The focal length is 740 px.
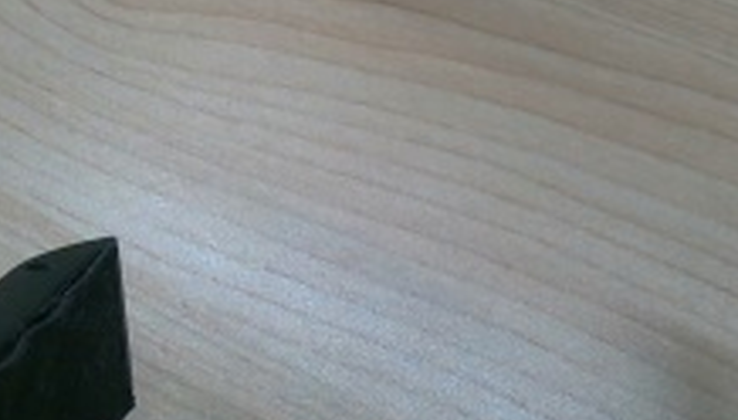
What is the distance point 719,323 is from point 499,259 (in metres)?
0.035

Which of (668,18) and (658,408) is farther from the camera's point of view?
(668,18)

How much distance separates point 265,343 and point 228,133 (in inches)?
1.69

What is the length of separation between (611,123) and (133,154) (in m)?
0.090

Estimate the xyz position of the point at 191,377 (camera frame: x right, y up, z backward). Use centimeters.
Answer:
(-2.9, -2.8, -12.1)

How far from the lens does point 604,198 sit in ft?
0.406

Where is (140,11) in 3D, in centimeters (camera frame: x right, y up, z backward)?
(-5.0, 4.3, -16.1)

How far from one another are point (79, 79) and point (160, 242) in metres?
0.045

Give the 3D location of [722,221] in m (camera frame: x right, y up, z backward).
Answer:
(0.058, -0.002, -0.119)

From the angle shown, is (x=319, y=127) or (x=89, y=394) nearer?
(x=89, y=394)

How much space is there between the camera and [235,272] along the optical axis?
12.8 centimetres

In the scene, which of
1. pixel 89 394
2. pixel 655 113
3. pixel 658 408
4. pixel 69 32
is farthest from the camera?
pixel 69 32

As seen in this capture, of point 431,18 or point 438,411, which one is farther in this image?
point 431,18

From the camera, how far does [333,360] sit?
0.118m

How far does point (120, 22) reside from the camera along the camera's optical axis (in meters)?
0.160

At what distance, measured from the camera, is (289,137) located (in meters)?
0.137

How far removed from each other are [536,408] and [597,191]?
0.038 meters

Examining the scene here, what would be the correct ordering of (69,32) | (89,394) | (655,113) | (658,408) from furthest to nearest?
(69,32) > (655,113) > (658,408) > (89,394)

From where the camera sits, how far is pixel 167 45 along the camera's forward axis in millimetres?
155

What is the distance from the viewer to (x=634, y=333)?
0.113 meters

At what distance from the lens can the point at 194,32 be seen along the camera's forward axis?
15.6 centimetres

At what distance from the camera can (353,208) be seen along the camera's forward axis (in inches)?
5.05

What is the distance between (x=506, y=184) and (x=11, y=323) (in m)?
0.082
